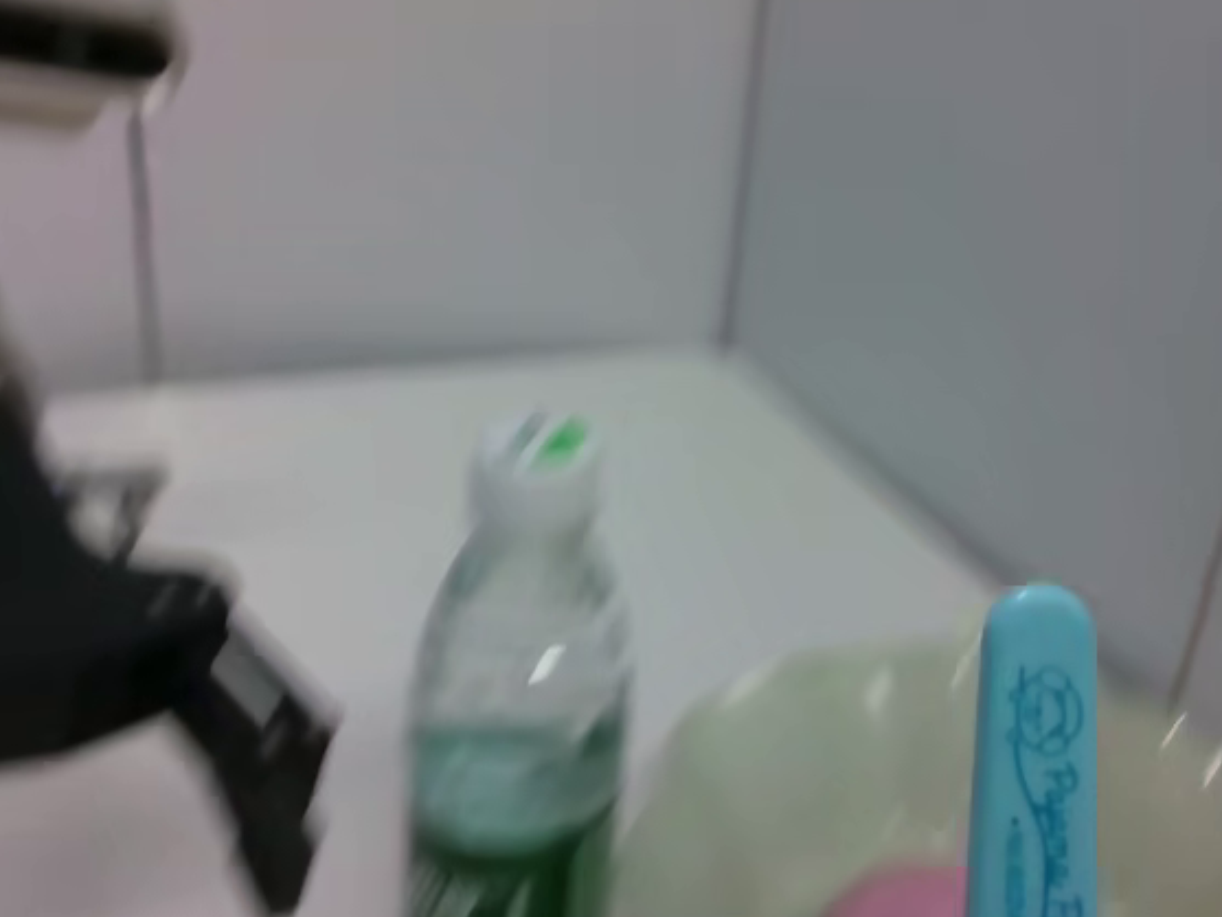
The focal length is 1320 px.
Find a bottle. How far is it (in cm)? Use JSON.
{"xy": [523, 663], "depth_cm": 33.4}
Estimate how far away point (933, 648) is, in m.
0.481
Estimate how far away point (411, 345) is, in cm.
84.0
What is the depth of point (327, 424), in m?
0.735
